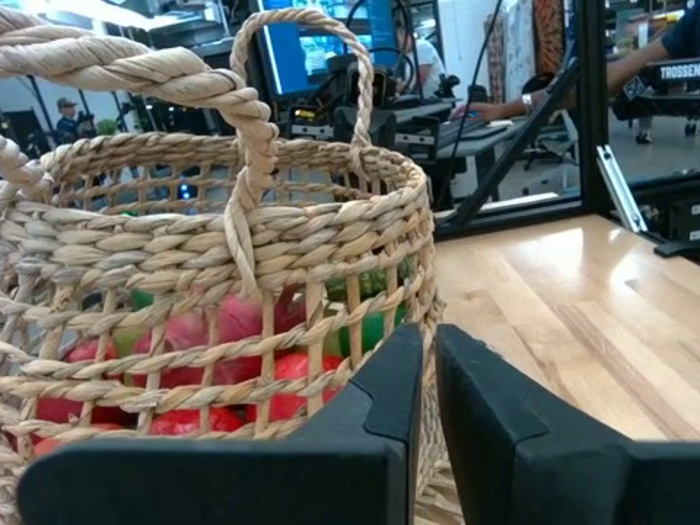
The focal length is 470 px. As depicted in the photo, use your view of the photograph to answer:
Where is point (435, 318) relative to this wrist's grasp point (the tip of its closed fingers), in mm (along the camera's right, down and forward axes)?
(35, 15, 180)

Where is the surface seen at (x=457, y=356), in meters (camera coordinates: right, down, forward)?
(0.020, 0.017, 0.085)

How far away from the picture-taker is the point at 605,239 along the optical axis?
2.047ft

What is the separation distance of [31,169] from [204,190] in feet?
0.82

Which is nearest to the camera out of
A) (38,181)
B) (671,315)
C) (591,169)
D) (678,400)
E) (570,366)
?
(38,181)

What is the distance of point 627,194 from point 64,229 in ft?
2.25

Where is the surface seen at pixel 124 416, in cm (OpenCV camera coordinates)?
(-9.7, 6.6, 20.8)

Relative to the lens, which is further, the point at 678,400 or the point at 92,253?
the point at 678,400

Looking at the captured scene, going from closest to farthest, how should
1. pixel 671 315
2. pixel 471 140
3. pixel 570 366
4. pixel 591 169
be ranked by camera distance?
pixel 570 366
pixel 671 315
pixel 591 169
pixel 471 140

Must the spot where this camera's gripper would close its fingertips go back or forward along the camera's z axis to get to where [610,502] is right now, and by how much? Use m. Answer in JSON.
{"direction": "back", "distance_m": 0.072}

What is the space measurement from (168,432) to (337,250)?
105 mm

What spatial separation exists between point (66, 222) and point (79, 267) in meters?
0.02

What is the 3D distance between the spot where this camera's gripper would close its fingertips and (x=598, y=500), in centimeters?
7.0

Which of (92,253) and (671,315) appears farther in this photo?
(671,315)

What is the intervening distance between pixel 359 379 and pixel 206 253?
0.453 feet

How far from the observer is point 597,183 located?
2.316 ft

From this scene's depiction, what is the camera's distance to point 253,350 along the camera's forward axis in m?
0.21

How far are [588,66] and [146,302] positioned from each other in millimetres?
696

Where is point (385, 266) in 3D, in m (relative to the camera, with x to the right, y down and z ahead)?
(0.017, 0.002, 0.227)

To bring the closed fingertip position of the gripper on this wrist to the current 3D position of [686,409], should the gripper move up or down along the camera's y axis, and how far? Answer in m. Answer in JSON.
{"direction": "down", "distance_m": 0.081}

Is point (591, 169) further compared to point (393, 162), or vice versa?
point (591, 169)

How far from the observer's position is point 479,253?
669 millimetres

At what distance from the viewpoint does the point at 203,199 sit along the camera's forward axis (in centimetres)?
44.9

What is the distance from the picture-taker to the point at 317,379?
0.698ft

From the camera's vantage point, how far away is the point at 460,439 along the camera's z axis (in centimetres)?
8.2

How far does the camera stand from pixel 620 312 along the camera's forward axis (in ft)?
1.45

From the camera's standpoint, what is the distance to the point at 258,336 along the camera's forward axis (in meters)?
0.21
